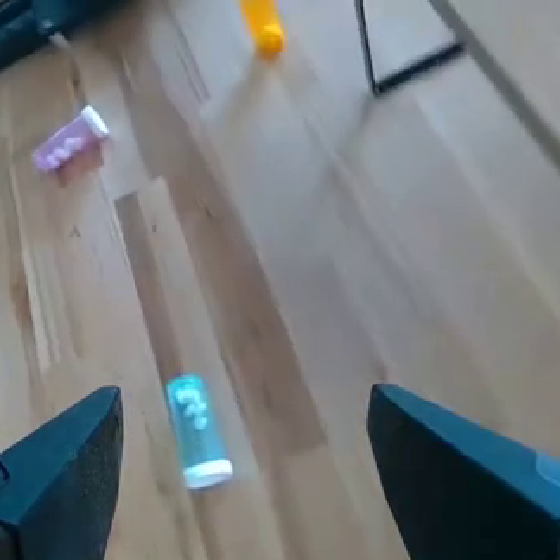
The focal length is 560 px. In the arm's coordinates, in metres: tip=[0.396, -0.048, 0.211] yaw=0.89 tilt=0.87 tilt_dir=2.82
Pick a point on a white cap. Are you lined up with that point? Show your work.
White cap: at (208, 474)
Where the gripper would land if lowered straight down: (381, 513)
Error right in the picture: about -0.090 m
Error up in the picture: about 0.022 m
Picture right, in the arm's axes = (cos(yaw), sin(yaw)) = (cos(0.89), sin(0.89)) = (0.629, 0.777)
Picture up, in the arm's axes = (-sin(yaw), cos(yaw)) = (-0.777, 0.629)
Move = error right * picture right + error up * picture up = -0.090 * (0.629, 0.777) + 0.022 * (-0.777, 0.629) = (-0.074, -0.056) m
New position = tip + move = (0.396, -0.048) + (-0.074, -0.056) = (0.322, -0.104) m
Length of the move = sqrt((-0.074)^2 + (-0.056)^2) = 0.093 m
Lined up (within 0.02 m)? 0.093 >= 0.02, so no
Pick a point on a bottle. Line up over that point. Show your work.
Bottle: at (272, 40)
Where the gripper would land if lowered straight down: (381, 513)
Error right in the picture: about -0.034 m
Error up in the picture: about 0.336 m
Picture right, in the arm's axes = (cos(yaw), sin(yaw)) = (cos(0.89), sin(0.89)) = (0.629, 0.777)
Picture up, in the arm's axes = (-sin(yaw), cos(yaw)) = (-0.777, 0.629)
Move = error right * picture right + error up * picture up = -0.034 * (0.629, 0.777) + 0.336 * (-0.777, 0.629) = (-0.282, 0.185) m
New position = tip + move = (0.396, -0.048) + (-0.282, 0.185) = (0.114, 0.137) m
Length of the move = sqrt((-0.282)^2 + 0.185^2) = 0.337 m
Lined up already (within 0.02 m)? 0.337 >= 0.02, so no
